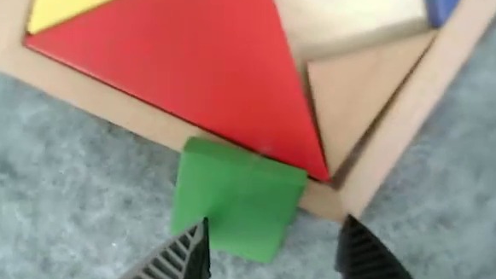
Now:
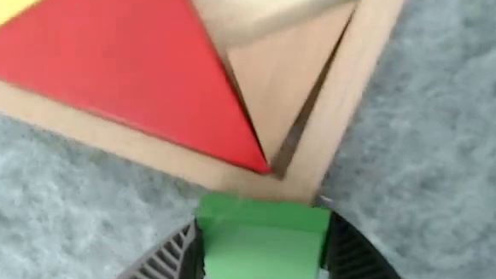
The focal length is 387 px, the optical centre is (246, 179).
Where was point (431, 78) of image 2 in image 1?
[472, 129]
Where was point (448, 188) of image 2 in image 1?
[459, 228]
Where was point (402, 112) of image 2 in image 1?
[441, 152]
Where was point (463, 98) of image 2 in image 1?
[493, 152]
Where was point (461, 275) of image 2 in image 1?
out of view
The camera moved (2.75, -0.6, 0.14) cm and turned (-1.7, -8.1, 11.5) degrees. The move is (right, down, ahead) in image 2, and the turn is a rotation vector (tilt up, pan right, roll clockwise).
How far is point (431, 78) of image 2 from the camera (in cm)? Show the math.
Match in image 1: (472, 129)
Lens distortion: small
With the camera's turn undone = (472, 129) rotated by (1.7, 8.1, -11.5) degrees = (536, 57)
Parallax in x = 536 - 431 = 105 px
Pixels from centre = 536 - 246 = 290 px
Depth = (focal length × move right - pixels from centre × move ahead) / parallax = (387 × 2.75 - 290 × 0.14) / 105 = (1064.25 - 40.6) / 105 = 1023.65 / 105 = 9.7 cm
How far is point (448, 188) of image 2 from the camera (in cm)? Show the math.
Match in image 1: (459, 228)
Lens distortion: small
With the camera's turn undone = (459, 228) rotated by (1.7, 8.1, -11.5) degrees = (541, 167)
Parallax in x = 541 - 448 = 93 px
Pixels from centre = 541 - 246 = 295 px
Depth = (focal length × move right - pixels from centre × move ahead) / parallax = (387 × 2.75 - 295 × 0.14) / 93 = (1064.25 - 41.3) / 93 = 1022.95 / 93 = 11.0 cm
